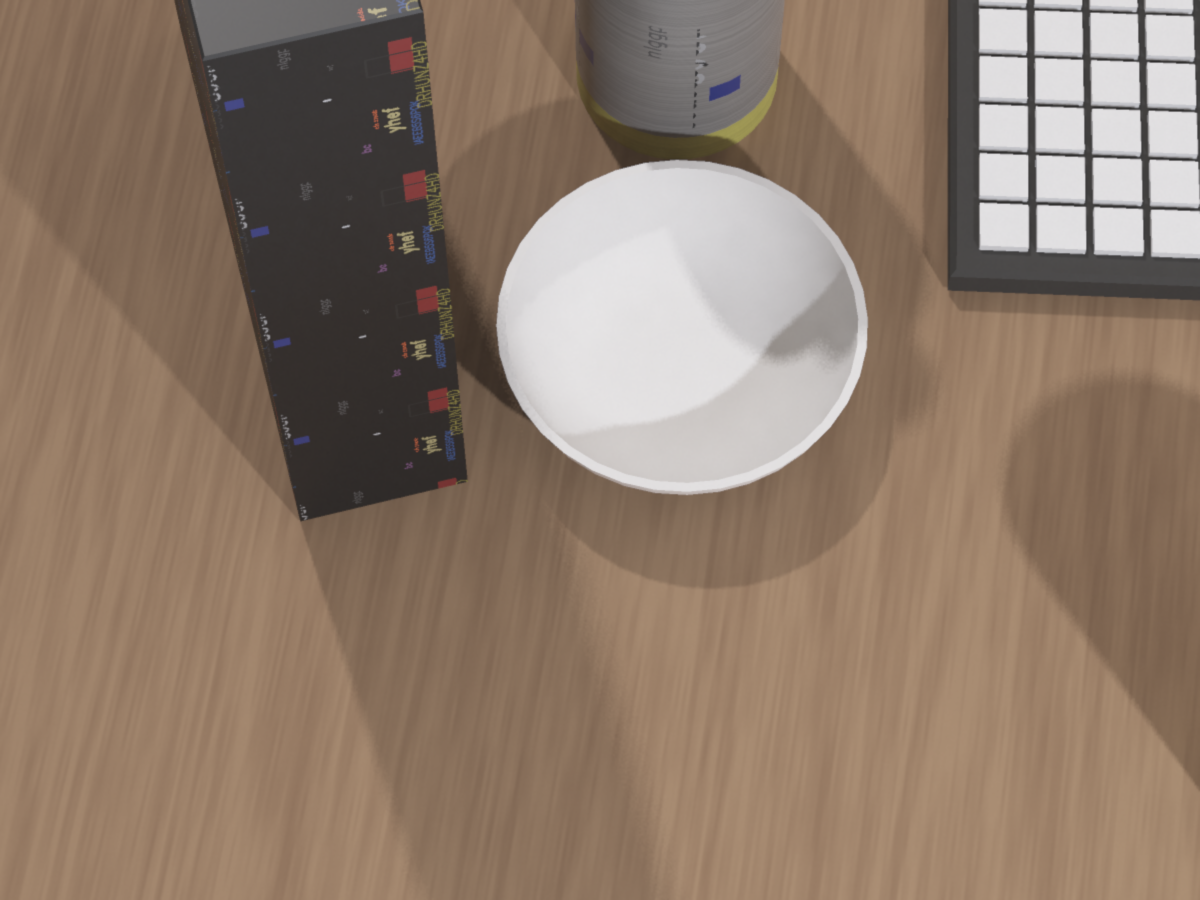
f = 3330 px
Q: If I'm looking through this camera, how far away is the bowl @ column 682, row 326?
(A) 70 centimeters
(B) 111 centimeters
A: (B)
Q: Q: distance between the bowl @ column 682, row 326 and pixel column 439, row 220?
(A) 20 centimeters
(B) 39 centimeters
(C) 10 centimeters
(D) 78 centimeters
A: (A)
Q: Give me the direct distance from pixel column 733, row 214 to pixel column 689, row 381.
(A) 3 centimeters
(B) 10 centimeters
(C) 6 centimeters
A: (C)
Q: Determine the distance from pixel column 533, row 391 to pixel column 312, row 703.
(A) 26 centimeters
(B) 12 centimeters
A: (B)
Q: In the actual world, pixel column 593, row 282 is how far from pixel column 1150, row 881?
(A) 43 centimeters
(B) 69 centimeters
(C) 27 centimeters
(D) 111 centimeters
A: (C)
